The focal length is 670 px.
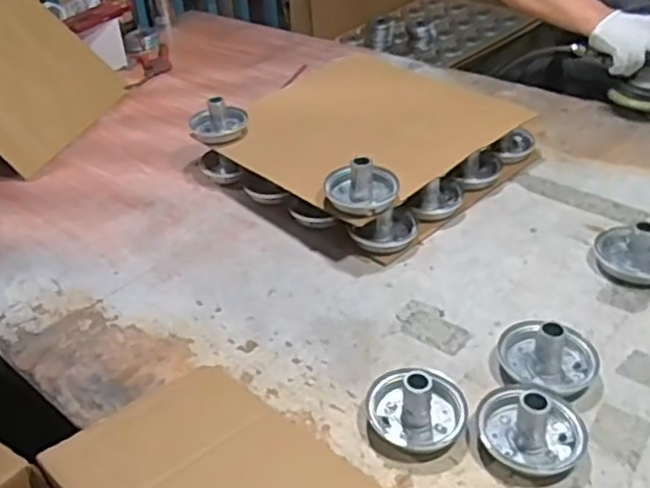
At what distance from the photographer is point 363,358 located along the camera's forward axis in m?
0.749

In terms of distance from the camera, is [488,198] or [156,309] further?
[488,198]

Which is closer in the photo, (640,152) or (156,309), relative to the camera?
(156,309)

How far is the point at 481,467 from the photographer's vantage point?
0.632 m

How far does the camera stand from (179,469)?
23.99 inches

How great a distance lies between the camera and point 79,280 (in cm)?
87.9

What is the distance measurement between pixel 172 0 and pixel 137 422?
1.412m

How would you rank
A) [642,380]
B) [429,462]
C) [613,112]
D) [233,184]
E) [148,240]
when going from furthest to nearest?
[613,112] → [233,184] → [148,240] → [642,380] → [429,462]

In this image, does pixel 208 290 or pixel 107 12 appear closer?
pixel 208 290

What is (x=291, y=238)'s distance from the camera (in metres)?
0.938

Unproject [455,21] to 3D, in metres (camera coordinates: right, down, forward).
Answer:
(0.483, -0.847, 2.597)

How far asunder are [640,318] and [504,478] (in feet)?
0.945

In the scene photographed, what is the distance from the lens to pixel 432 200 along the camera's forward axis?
0.963 metres

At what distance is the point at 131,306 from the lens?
0.832m

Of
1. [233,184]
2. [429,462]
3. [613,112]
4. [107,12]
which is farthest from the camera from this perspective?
[107,12]

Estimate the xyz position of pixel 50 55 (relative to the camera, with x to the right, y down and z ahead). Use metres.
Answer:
(-0.570, -0.390, 1.321)

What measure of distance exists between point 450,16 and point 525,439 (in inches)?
89.50

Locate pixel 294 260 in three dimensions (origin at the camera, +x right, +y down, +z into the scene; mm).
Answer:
(-44, 22, 895)

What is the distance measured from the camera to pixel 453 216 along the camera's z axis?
966 mm

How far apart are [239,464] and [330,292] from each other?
0.899 feet

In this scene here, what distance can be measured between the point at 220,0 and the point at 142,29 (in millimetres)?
401

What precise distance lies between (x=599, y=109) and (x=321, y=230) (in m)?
0.633

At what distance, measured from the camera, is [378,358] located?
29.46 inches
